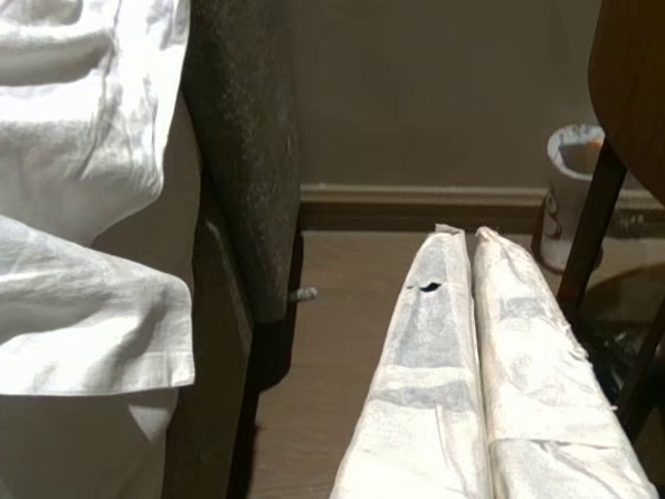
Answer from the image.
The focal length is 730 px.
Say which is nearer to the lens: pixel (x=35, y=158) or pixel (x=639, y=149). Pixel (x=35, y=158).
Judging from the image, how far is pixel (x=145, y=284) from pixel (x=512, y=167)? About 29.4 in.
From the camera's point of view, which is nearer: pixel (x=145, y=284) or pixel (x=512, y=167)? Pixel (x=145, y=284).
